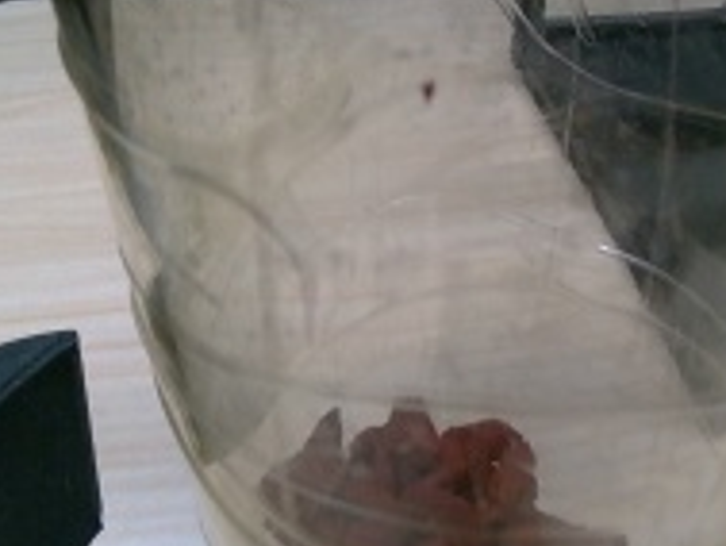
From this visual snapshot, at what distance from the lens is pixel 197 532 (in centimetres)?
17.9

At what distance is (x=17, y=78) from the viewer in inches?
13.63

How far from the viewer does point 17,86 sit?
34.2 centimetres

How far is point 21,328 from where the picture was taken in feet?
0.759

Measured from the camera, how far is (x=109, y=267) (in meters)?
0.249
